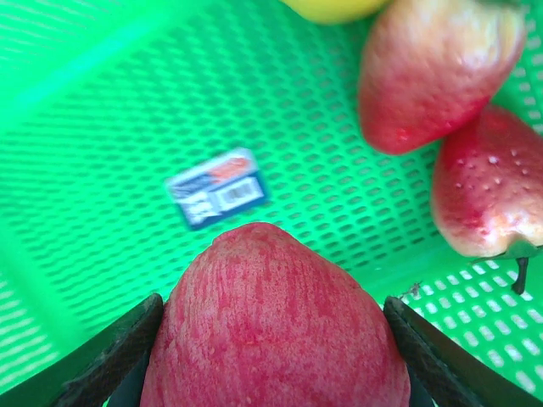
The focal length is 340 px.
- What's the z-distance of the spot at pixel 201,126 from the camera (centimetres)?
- 19.2 cm
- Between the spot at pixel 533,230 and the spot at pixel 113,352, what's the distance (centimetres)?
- 15.8 cm
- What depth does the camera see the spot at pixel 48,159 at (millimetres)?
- 207 mm
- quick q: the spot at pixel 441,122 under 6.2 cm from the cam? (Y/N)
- N
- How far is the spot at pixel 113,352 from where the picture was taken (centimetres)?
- 6.3 cm
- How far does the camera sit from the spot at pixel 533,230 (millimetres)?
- 137 mm
